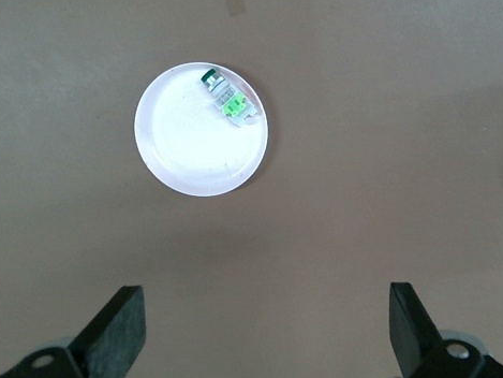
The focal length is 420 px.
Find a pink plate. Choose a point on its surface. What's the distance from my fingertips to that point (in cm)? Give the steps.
Where the fingertips would meet: pixel (270, 293), depth ≈ 16.4 cm
Pink plate: pixel (180, 147), depth ≈ 59.0 cm
Ahead = object depth − fingertip depth = 59.0 − 16.4 = 42.6 cm
Right of the fingertips ≈ -15.4 cm
Down from the fingertips ≈ -4.5 cm
Total distance = √(ahead² + right² + down²) = √(42.6² + (-15.4)² + (-4.5)²) = 45.5 cm
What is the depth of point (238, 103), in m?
0.549
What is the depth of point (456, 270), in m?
0.596
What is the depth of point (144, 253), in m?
0.617
